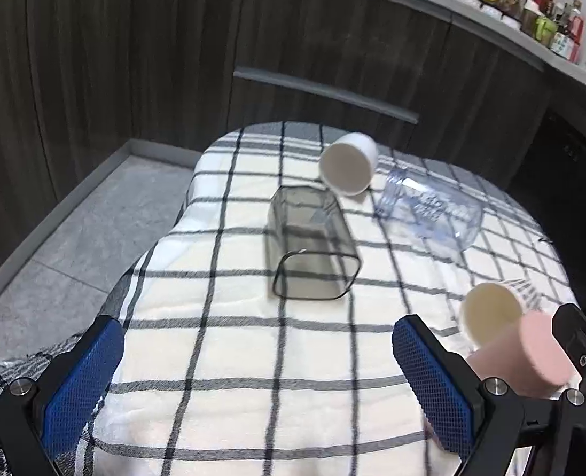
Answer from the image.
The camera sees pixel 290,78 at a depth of 36 inches.
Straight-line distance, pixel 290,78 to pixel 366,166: 27 inches.
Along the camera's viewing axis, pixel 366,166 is 15 inches out.
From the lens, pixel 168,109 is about 41 inches away.
